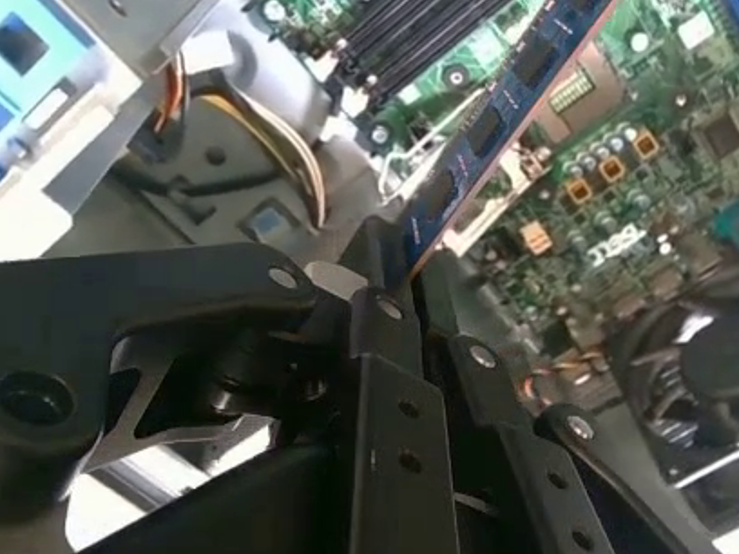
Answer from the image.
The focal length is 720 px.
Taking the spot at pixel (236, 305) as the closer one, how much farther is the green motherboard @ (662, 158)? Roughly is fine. 250 mm.
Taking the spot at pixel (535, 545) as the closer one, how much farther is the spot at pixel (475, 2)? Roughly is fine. 227 mm.
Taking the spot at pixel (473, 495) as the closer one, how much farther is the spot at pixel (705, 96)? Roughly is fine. 240 mm.
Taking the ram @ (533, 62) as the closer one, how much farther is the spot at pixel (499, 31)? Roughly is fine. 184 mm.
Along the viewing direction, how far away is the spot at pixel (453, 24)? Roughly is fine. 309 mm.
